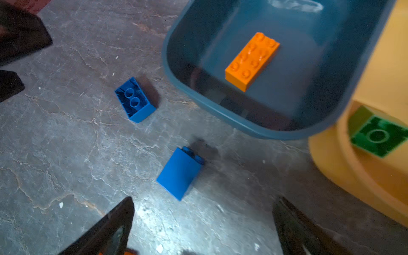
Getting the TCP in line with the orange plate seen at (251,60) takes 6.1 cm to the right and 7.3 cm up.
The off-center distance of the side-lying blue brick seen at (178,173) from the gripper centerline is 2.1 cm to the left.
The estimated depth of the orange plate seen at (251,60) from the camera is 16.8 cm.
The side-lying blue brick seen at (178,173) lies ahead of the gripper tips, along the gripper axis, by 4.7 cm.
